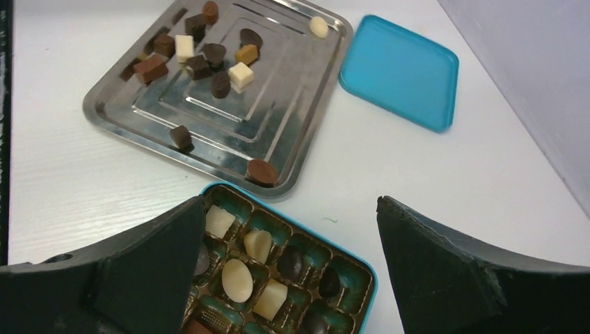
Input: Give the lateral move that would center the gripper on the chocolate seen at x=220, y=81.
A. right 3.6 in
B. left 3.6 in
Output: B. left 3.6 in
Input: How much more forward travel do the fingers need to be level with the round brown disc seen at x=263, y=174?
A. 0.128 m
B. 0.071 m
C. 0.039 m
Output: A. 0.128 m
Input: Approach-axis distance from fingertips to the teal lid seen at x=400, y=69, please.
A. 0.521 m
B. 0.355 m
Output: B. 0.355 m
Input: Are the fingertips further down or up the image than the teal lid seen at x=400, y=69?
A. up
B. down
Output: B. down
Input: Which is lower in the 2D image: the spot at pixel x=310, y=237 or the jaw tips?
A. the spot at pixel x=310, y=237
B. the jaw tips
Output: A. the spot at pixel x=310, y=237
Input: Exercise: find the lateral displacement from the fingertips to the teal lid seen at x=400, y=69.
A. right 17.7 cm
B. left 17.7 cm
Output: A. right 17.7 cm
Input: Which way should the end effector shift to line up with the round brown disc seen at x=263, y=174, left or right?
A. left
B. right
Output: A. left
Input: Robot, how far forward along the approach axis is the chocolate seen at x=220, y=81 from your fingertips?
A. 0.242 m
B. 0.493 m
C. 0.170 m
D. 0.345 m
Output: A. 0.242 m
